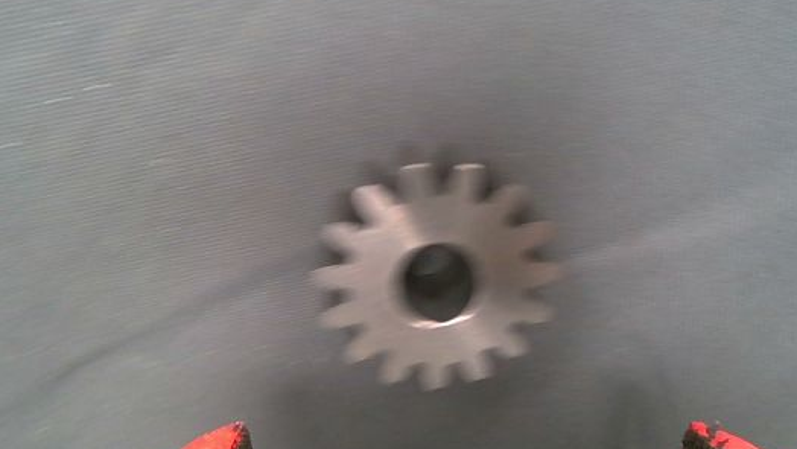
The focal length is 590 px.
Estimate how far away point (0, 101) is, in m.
0.10
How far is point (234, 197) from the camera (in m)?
0.12
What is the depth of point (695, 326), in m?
0.13
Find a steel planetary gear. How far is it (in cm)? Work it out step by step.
Pixel: (437, 276)
Edges: (418, 164), (452, 368)
Size in pixels = √((452 - 418)² + (368 - 164)²) = 207 px
True size ≈ 3.6 cm
Depth = focal length · true size / size in pixels = 590 · 3.6 / 207 = 10.3 cm
